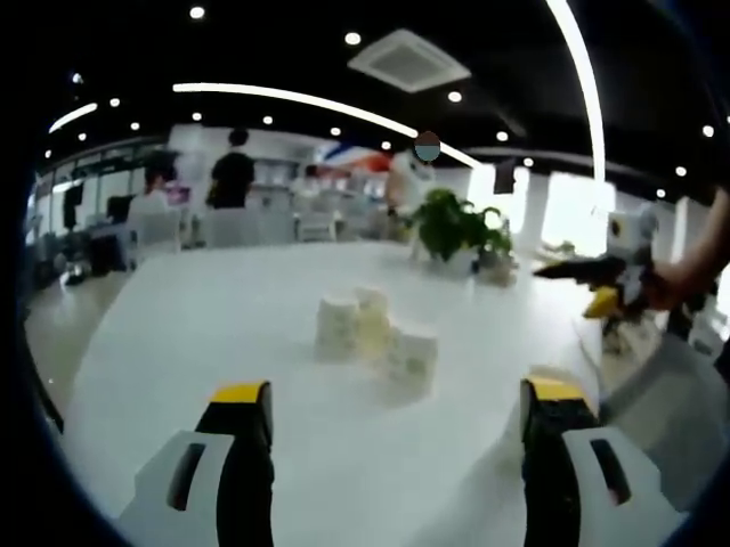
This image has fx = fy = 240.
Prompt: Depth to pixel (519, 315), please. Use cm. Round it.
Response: 56 centimeters

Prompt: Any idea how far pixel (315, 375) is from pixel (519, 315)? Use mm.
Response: 511 millimeters

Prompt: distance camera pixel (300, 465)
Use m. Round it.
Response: 0.15 meters

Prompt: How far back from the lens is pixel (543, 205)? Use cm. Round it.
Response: 416 centimeters

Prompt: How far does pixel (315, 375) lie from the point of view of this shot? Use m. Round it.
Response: 0.28 meters

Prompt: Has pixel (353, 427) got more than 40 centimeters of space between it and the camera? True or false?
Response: False

